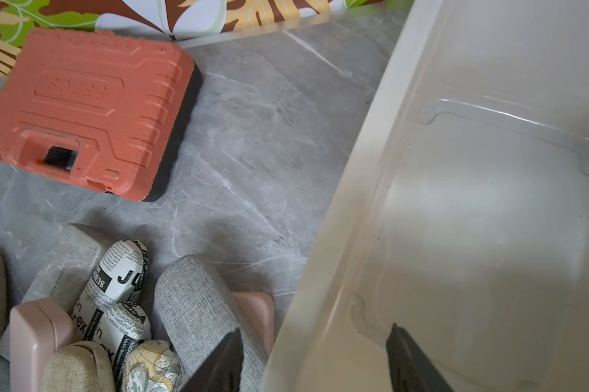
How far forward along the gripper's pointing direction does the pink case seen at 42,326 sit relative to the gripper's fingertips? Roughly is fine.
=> 97 millimetres in the pointing direction.
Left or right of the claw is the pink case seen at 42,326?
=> The answer is left.
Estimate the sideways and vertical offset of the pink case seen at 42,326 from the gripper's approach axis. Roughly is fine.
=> Move the gripper 251 millimetres left and 112 millimetres down.
